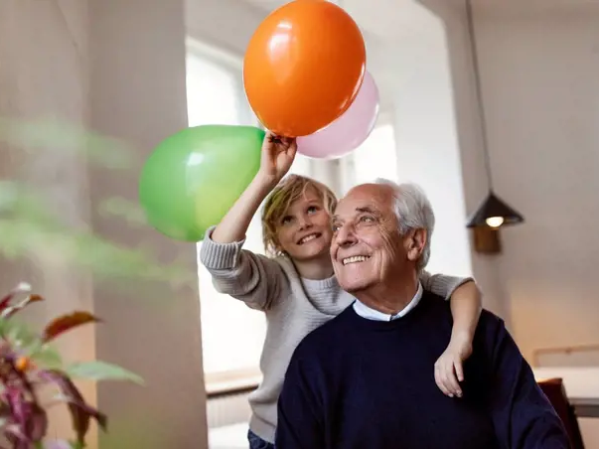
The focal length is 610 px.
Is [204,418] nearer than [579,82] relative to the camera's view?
Yes

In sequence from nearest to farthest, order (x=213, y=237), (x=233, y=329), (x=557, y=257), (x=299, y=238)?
1. (x=213, y=237)
2. (x=299, y=238)
3. (x=233, y=329)
4. (x=557, y=257)

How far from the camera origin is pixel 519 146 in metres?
3.92

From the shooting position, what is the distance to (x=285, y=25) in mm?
1138

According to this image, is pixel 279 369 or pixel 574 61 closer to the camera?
pixel 279 369

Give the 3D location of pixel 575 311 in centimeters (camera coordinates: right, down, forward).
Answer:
(172, 54, 379)

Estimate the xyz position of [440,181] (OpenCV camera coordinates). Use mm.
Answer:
(838, -257, 3612)

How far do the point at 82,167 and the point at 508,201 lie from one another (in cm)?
309

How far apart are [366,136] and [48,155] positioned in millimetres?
840

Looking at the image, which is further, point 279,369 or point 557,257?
point 557,257

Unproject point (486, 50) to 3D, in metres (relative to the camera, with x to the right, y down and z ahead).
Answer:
(1.22, -1.14, 3.98)

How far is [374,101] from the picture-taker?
1657 millimetres

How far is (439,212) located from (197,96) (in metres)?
1.60

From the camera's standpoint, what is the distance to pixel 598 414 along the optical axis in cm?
205

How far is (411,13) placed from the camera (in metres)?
3.49

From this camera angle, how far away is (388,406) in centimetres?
122

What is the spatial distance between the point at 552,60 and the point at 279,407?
139 inches

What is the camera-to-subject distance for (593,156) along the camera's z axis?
12.8ft

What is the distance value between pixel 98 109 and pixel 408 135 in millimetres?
2648

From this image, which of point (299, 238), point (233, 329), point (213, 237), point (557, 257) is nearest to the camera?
point (213, 237)

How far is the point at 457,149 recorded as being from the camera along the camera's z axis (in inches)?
139

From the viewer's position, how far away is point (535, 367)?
362 cm

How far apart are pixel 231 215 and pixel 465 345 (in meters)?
0.52
